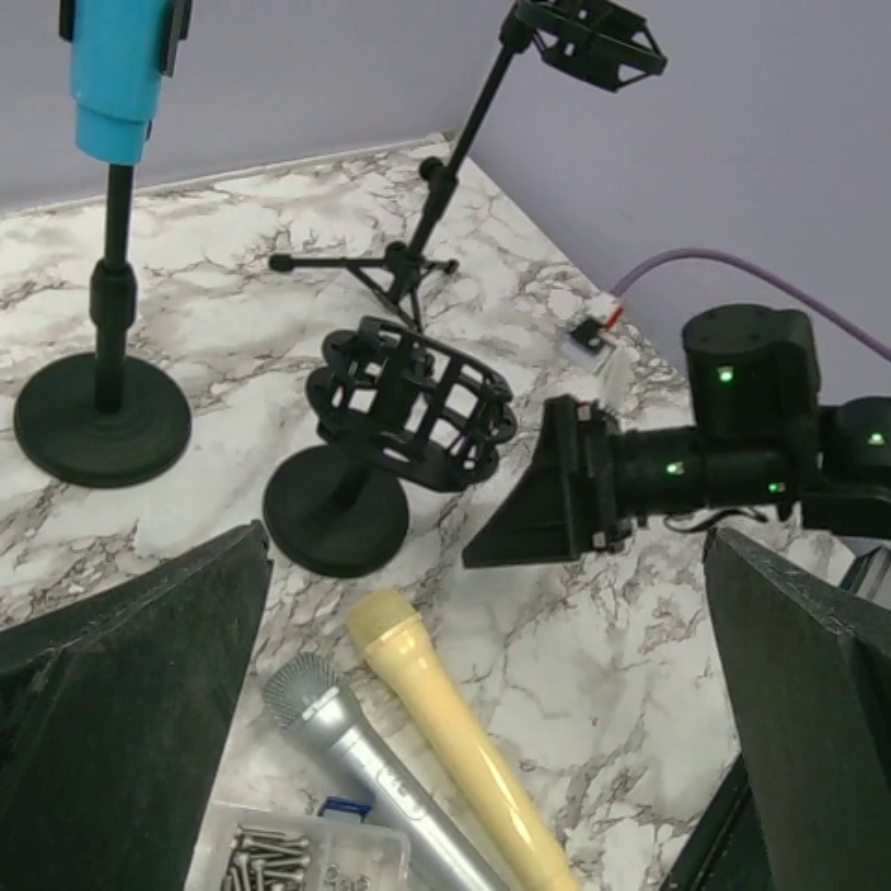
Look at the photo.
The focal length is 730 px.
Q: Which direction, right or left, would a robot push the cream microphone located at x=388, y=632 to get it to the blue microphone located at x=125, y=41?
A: left
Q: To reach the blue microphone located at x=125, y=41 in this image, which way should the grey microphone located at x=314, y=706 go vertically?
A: up
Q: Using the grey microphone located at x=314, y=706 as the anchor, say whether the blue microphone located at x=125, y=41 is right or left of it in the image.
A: left
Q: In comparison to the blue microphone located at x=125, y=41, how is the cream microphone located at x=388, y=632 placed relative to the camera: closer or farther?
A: farther
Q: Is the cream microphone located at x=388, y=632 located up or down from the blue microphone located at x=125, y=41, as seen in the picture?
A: down
